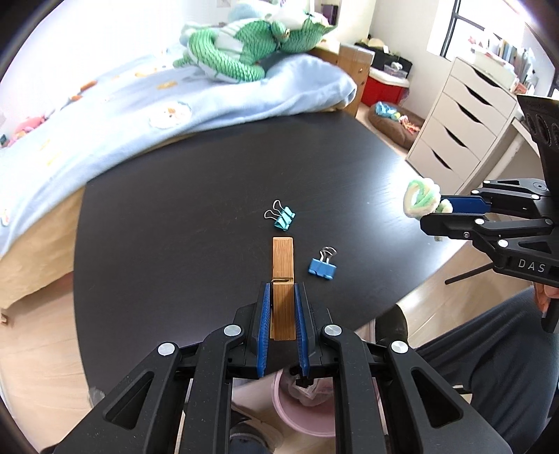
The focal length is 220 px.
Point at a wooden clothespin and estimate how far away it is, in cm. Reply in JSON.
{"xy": [282, 330], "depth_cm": 10.9}
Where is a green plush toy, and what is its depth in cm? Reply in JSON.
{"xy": [241, 54], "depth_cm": 35.0}
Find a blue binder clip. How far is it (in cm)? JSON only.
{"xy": [321, 268], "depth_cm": 22.0}
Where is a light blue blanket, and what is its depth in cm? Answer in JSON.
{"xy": [136, 106], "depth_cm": 37.8}
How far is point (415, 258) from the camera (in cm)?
24.2
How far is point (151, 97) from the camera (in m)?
0.405
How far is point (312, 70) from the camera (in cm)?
39.4
